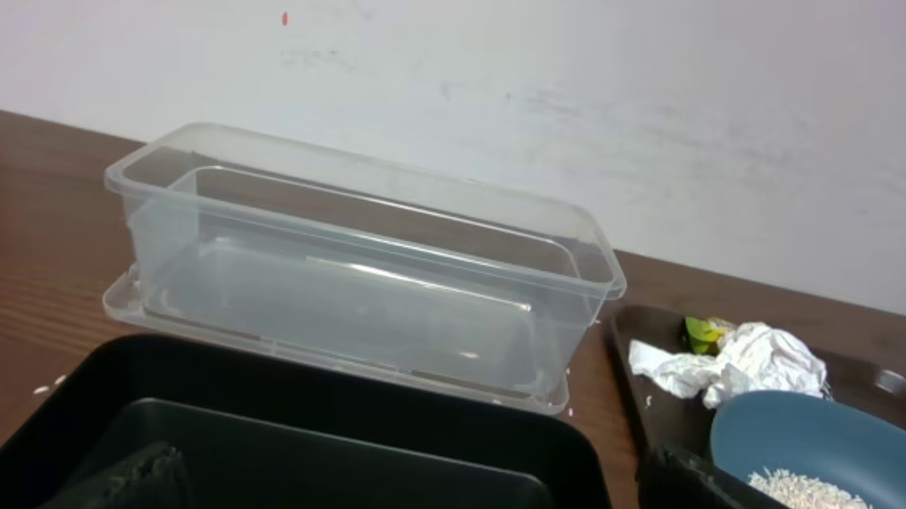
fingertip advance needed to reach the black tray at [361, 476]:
14 cm
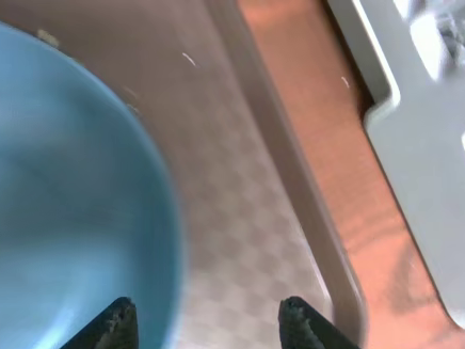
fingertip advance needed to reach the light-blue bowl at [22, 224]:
8 cm
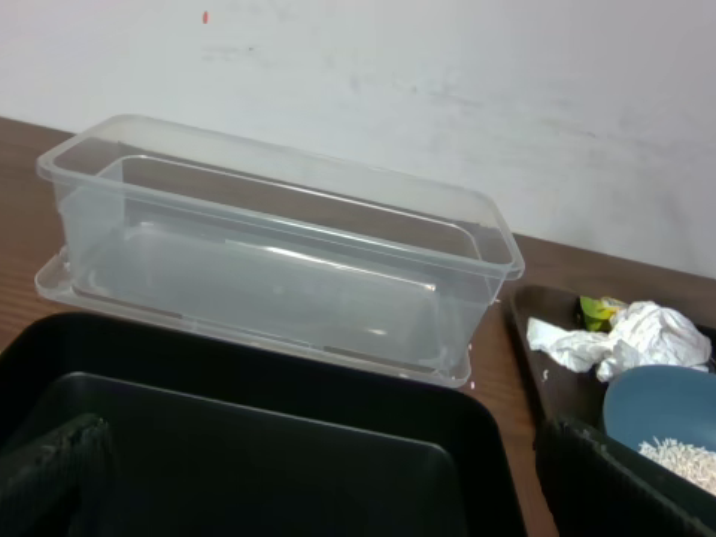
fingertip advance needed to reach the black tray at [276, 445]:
14 cm
